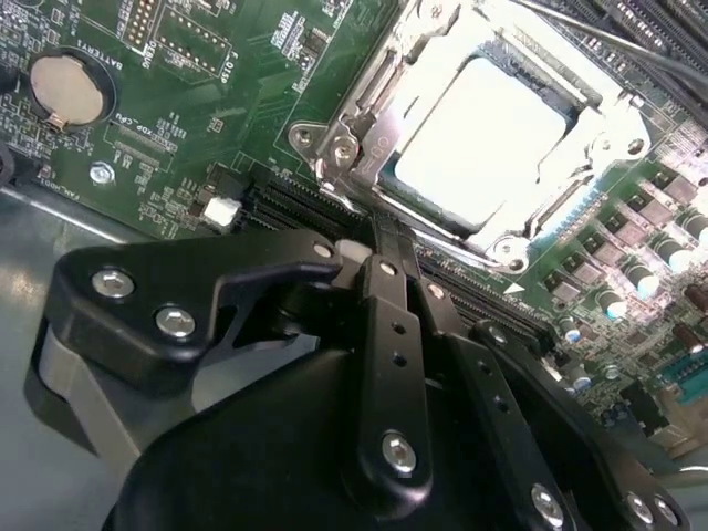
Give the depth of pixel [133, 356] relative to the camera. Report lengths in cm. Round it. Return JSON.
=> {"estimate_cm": 7}
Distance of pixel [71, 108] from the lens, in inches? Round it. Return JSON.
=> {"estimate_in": 5}
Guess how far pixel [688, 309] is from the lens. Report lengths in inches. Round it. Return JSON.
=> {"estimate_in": 7}
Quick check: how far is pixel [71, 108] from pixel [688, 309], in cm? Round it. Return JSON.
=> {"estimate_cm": 24}
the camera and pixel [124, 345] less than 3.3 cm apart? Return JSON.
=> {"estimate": false}
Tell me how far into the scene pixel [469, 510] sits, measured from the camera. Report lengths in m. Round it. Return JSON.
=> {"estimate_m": 0.07}
